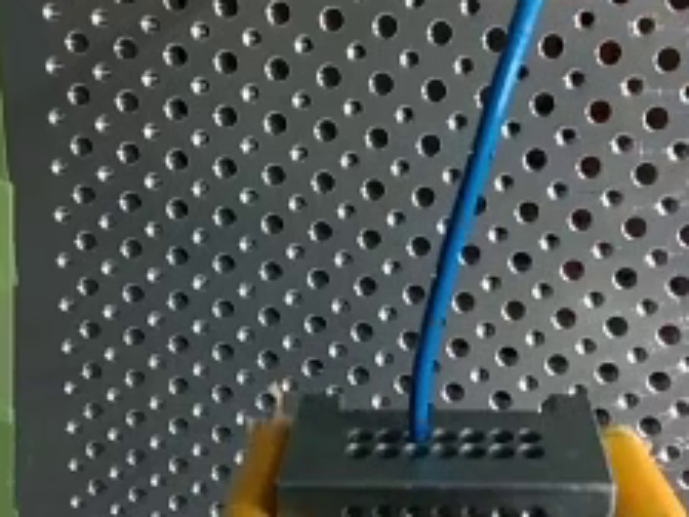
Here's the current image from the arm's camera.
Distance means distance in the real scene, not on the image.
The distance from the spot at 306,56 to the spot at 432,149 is 57 mm.
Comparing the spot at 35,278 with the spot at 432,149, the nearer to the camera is the spot at 432,149.
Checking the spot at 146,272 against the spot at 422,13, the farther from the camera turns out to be the spot at 146,272.
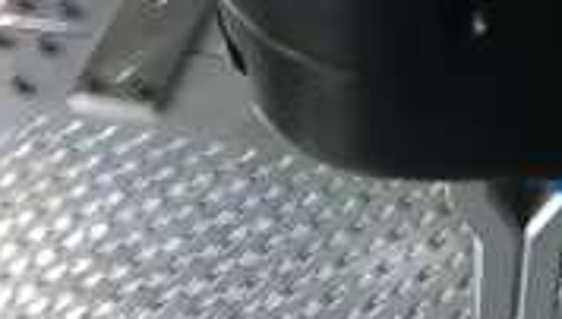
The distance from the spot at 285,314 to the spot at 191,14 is 208 mm.
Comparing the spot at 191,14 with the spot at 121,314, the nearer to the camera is the spot at 121,314.
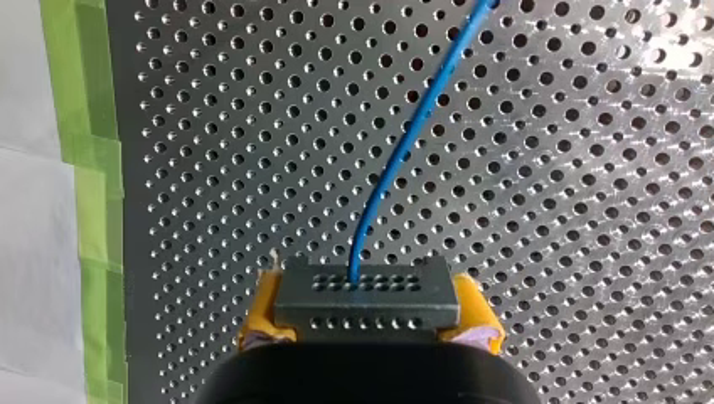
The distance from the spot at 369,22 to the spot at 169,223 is 217 mm.
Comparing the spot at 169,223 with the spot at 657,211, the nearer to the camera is the spot at 657,211.
